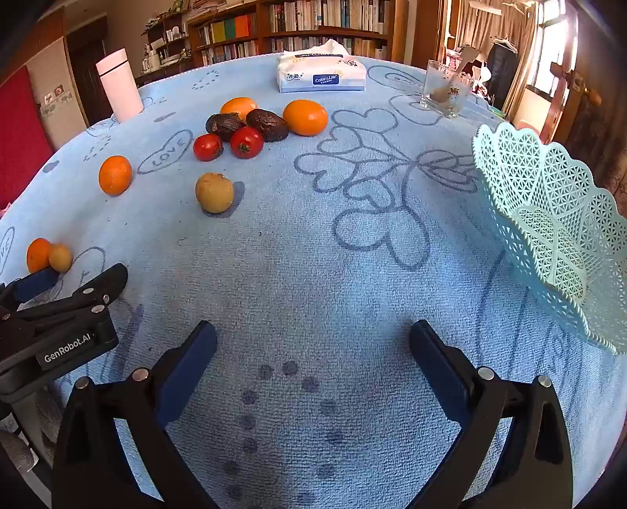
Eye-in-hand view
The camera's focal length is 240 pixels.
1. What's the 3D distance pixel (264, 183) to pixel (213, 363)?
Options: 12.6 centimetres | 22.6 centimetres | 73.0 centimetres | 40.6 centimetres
12.6 centimetres
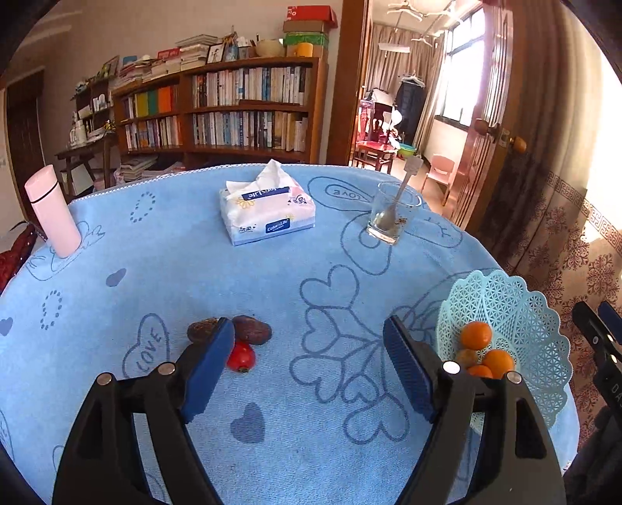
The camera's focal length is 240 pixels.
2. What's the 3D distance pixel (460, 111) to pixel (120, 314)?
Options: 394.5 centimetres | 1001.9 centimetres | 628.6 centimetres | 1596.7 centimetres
394.5 centimetres
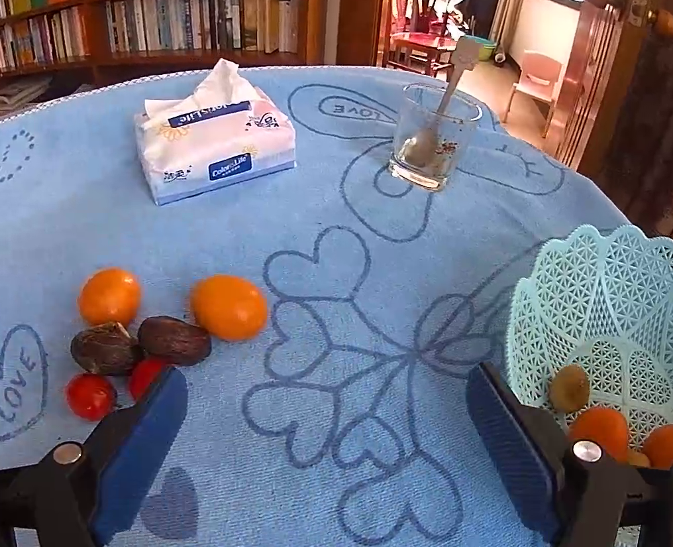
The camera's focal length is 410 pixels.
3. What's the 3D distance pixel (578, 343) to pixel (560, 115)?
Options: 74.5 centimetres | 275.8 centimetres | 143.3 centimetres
143.3 centimetres
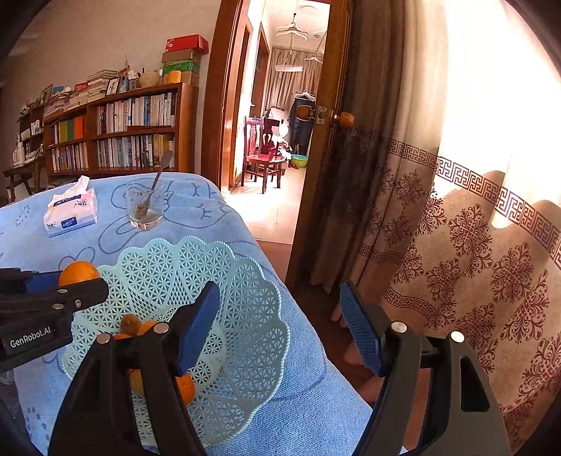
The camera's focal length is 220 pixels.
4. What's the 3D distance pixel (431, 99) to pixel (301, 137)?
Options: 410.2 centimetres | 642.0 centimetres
410.2 centimetres
